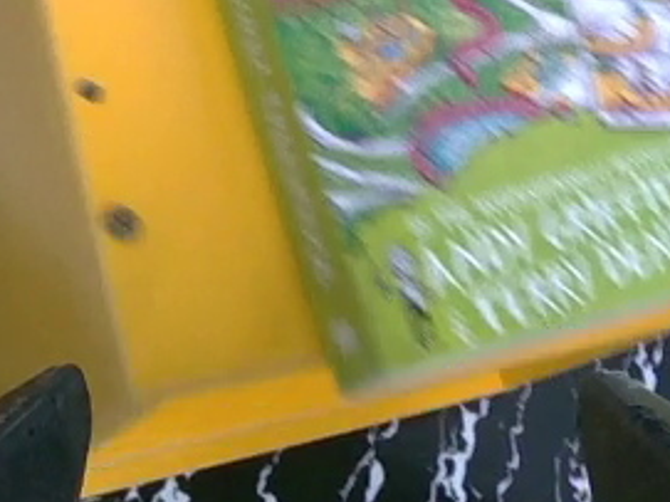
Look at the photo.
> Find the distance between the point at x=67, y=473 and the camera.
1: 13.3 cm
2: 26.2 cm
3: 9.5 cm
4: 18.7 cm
1
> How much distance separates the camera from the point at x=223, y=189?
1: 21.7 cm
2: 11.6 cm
1
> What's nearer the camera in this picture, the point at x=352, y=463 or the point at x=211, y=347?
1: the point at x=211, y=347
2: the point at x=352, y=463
1
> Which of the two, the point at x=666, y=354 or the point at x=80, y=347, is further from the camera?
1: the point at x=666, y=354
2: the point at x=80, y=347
1
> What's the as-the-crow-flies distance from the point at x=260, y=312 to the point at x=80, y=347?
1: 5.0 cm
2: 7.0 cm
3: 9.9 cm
1
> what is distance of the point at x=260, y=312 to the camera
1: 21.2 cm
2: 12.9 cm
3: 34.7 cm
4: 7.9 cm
1
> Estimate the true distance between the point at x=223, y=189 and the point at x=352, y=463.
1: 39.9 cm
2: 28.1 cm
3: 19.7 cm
1
